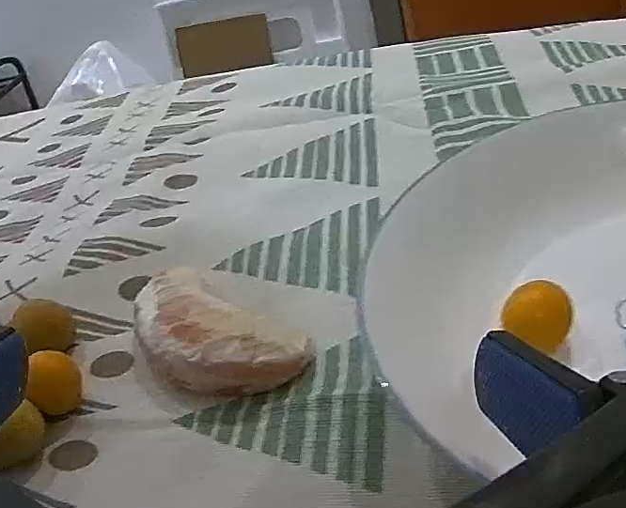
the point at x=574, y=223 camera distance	262mm.
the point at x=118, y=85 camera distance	1621mm.
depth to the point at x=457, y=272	242mm.
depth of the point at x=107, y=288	309mm.
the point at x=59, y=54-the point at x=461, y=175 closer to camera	The point at x=461, y=175.
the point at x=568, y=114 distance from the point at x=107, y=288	215mm.
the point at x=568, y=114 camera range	275mm.
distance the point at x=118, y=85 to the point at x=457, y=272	1530mm.
